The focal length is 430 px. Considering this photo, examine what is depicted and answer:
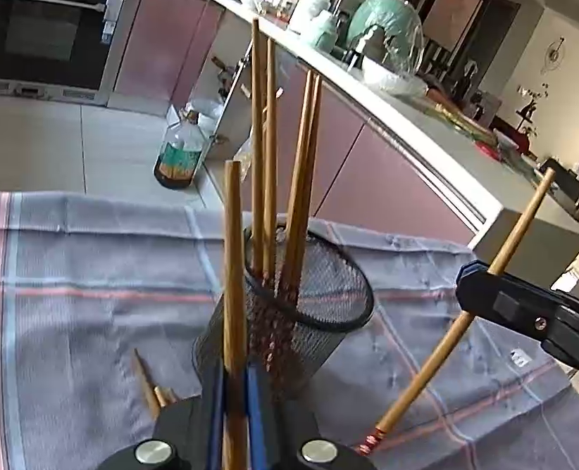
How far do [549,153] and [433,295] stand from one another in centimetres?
539.8

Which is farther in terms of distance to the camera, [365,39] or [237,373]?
[365,39]

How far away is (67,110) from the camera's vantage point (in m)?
2.006

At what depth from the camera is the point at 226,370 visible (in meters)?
0.113

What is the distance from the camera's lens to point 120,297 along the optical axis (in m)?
0.293

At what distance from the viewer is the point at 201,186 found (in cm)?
185.8

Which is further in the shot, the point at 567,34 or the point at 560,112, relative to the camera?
the point at 560,112

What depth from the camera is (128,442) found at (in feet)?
0.697

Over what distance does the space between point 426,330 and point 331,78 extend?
0.864 m

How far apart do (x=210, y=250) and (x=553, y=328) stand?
296mm

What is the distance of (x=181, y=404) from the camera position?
0.093 meters

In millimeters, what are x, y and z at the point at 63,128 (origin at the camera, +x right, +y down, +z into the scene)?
(-1069, -530, 1836)

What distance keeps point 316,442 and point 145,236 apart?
0.307 m

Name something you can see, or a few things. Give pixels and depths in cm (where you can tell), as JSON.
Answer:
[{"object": "oven", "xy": [50, 29], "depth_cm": 175.3}, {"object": "wooden chopstick", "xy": [233, 268], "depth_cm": 11.8}, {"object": "black mesh cup", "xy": [300, 310]}]

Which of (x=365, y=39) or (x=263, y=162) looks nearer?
(x=263, y=162)

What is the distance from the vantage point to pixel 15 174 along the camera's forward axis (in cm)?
143.3

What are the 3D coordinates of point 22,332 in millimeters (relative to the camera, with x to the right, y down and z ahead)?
(-167, 61, 231)

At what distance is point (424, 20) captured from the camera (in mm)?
3309
